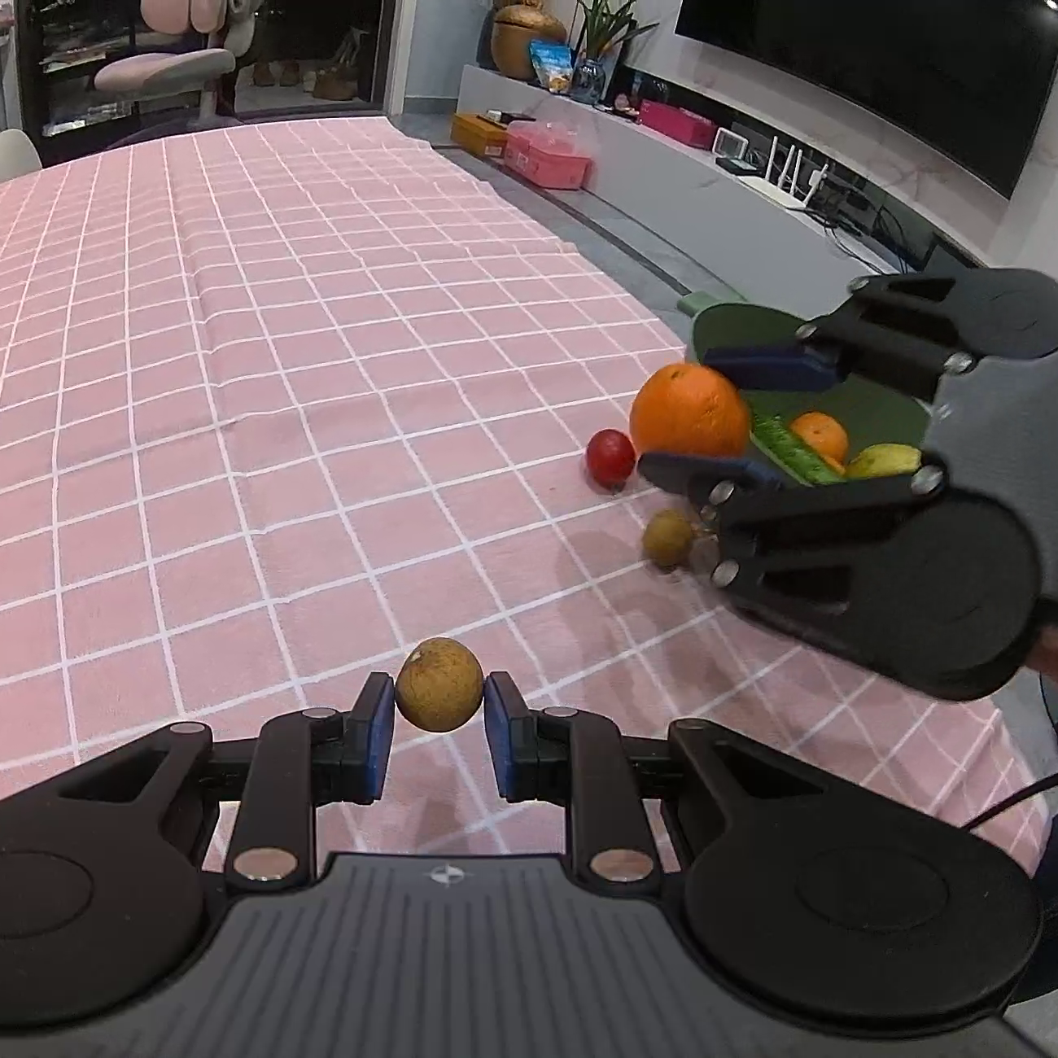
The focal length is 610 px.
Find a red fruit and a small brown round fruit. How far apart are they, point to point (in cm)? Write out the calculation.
Red fruit: pixel (610, 458), depth ~ 30.7 cm
Small brown round fruit: pixel (439, 682), depth ~ 14.4 cm
Difference across the image ~ 11.6 cm
Depth difference = 30.7 - 14.4 = 16.3 cm
Total distance = sqrt(difference across the image**2 + depth difference**2) = sqrt(11.6**2 + 16.3**2) = 20.0 cm
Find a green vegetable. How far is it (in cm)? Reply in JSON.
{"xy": [795, 450], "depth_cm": 28.2}
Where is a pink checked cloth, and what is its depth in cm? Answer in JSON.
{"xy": [281, 367], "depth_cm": 34.8}
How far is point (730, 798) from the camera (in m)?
0.070
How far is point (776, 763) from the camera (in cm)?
7.9
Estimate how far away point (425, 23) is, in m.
2.071
